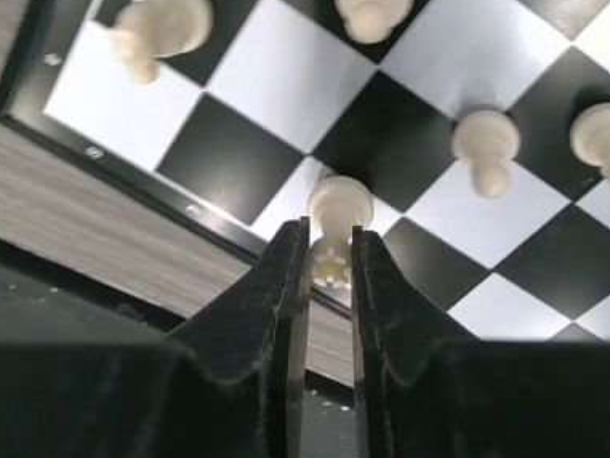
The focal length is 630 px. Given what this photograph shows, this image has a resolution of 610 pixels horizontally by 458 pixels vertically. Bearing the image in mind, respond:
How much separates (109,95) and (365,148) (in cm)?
6.8

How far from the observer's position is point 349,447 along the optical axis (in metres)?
0.274

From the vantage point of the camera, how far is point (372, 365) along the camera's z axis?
0.071 metres

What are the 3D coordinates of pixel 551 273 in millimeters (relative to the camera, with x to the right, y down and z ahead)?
(71, 13, 178)

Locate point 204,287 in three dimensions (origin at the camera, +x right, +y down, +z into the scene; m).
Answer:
(-0.035, 0.020, 0.227)

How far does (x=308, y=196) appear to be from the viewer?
0.174 meters

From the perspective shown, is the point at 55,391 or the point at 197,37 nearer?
the point at 55,391

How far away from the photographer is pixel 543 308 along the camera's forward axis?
18.7 centimetres

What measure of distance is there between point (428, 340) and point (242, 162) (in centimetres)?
10.0

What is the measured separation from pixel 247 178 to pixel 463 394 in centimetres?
14.3

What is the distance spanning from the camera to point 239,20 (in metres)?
0.144

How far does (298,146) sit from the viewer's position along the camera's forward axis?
0.164m

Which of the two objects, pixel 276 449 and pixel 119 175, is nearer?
pixel 276 449

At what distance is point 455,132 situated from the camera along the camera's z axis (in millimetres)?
150

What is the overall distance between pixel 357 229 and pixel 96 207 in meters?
0.106

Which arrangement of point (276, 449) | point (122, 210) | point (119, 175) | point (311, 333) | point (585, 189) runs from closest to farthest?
1. point (276, 449)
2. point (585, 189)
3. point (119, 175)
4. point (122, 210)
5. point (311, 333)

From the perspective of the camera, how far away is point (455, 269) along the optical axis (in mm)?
183

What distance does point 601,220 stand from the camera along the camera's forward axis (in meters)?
0.164

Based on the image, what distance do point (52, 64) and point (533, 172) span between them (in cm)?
12.6

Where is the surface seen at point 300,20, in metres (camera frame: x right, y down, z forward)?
(-0.001, -0.048, 0.142)

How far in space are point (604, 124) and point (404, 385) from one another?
120 mm

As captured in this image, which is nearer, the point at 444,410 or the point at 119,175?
the point at 444,410

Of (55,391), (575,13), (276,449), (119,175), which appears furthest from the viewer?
(119,175)
